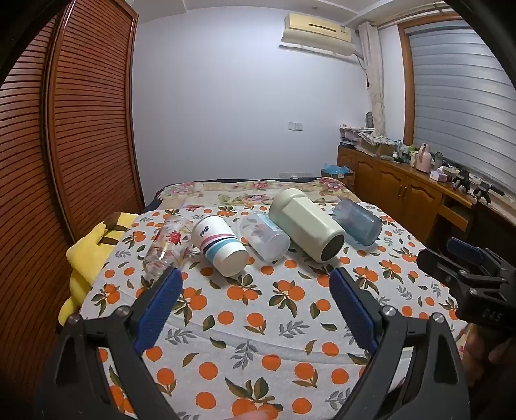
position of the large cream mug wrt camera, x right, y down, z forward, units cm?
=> (8.0, 1.2, 30.9)
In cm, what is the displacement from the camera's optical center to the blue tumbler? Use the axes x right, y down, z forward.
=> (19.7, 1.2, 35.4)
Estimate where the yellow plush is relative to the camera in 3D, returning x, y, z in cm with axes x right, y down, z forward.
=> (-46.5, 8.7, 41.8)
